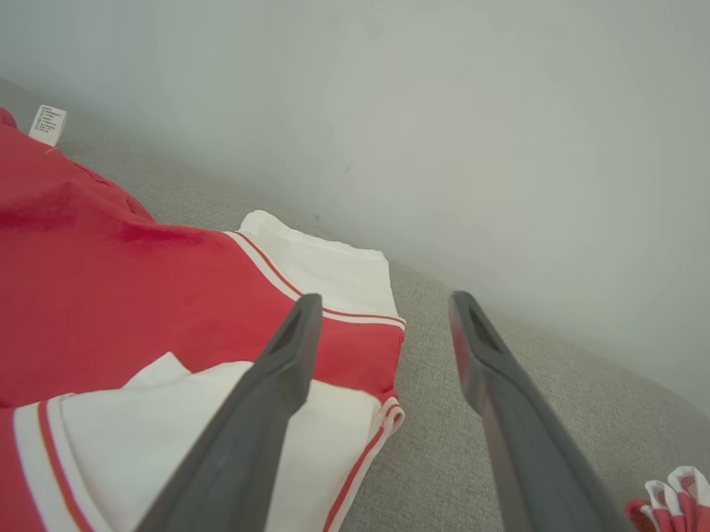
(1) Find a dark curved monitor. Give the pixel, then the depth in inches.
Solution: not in this picture
(2) Can the camera see the sleeve right now?
Solution: yes
(3) What's the depth to the spot at pixel <448, 414> in inches? Just the number.
Solution: 8.5
(4) Tell which is farther away: the spot at pixel <207, 270> or the spot at pixel <78, 162>.
Solution: spot at pixel <78, 162>
